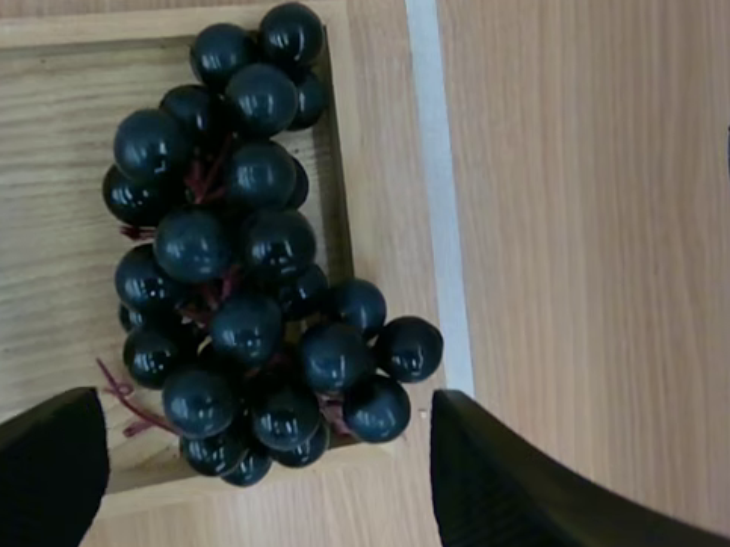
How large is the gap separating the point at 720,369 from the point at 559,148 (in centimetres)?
13.5

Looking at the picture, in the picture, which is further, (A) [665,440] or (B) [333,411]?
(A) [665,440]

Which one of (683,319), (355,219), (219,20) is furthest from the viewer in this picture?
(683,319)

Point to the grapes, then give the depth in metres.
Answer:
[242,247], 0.153 metres

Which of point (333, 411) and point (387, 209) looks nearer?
point (333, 411)

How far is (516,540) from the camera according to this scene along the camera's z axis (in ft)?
0.249

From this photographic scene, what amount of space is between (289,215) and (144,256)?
4.5cm

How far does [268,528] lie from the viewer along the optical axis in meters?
0.236

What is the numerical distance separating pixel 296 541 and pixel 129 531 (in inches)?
2.59

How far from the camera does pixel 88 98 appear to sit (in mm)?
186

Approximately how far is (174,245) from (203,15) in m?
0.079

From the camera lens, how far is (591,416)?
0.268m

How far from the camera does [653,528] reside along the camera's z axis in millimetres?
66

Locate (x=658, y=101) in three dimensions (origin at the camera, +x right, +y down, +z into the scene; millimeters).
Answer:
(124, -73, 251)

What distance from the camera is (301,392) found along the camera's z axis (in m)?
0.169

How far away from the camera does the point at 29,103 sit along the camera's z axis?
7.16 inches

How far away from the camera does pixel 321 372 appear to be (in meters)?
0.165

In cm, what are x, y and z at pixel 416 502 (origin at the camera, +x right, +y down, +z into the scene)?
(2.1, 9.7, 25.1)
